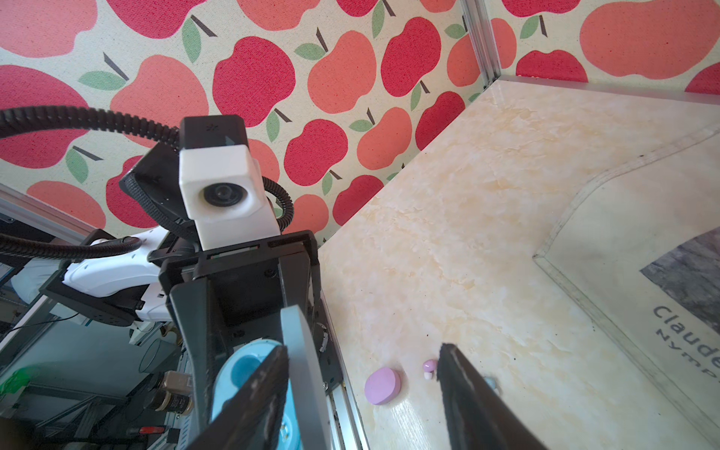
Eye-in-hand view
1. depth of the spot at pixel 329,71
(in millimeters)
Close to 598 millimeters.
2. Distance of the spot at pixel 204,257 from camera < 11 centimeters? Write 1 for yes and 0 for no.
0
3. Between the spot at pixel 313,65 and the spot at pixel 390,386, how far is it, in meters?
Estimated: 0.620 meters.
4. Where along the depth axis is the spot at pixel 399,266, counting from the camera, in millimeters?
Depth: 541 millimeters.
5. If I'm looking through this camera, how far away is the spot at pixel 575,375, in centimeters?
Depth: 30.1 centimeters.
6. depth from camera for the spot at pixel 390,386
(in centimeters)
Maybe 39.2 centimeters.
